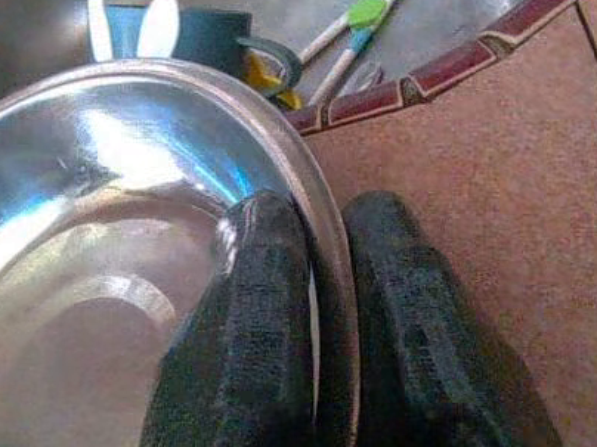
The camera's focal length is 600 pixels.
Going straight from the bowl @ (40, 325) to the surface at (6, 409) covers 2.3 cm.
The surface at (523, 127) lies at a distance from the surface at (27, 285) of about 13.9 cm.
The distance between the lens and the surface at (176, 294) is 14.7 cm.
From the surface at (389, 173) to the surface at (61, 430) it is 9.9 cm.
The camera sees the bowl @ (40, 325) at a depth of 16.3 cm.
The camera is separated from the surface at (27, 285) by 17.1 cm.
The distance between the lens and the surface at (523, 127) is 12.6 cm.
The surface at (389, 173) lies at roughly 13.3 cm from the camera.
